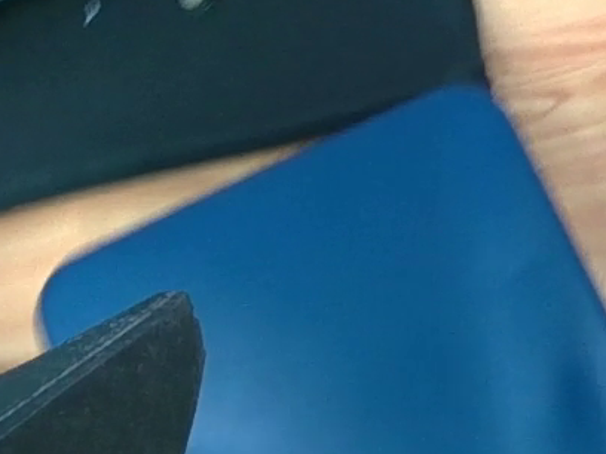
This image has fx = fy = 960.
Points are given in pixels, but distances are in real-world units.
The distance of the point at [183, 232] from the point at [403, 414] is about 4 in.
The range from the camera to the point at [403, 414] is 13 in.
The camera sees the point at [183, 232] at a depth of 14 in.
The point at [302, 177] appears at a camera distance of 14 in.
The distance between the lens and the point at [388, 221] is 13 in.
